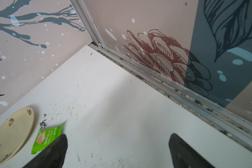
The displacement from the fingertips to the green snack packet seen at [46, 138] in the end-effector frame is 17.2 cm left, 14.5 cm down and 10.2 cm forward.
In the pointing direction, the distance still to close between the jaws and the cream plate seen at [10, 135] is 15.4 cm.
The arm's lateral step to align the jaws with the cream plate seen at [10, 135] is 33.5 cm left.
